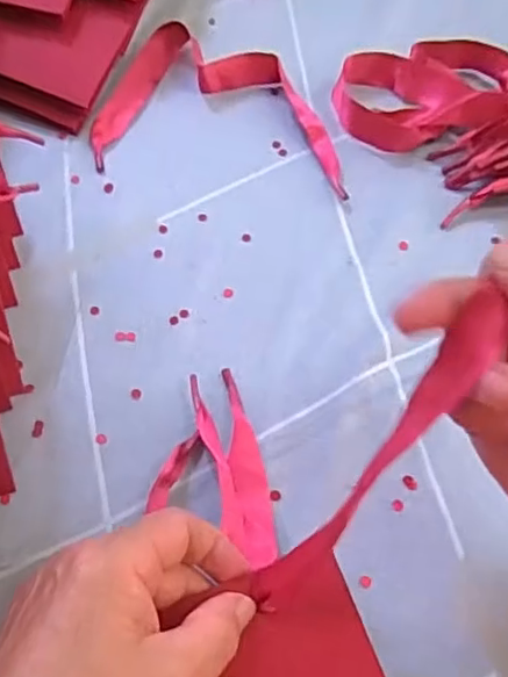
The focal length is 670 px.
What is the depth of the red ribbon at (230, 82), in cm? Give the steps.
Opposite edges: (88, 136), (341, 165)
True size ≈ 15.4 cm
Size in pixels = √((341 - 88)² + (165 - 136)²) = 255 px
Depth = focal length × true size / size in pixels = 670 × 15.4 / 255 = 40.5 cm
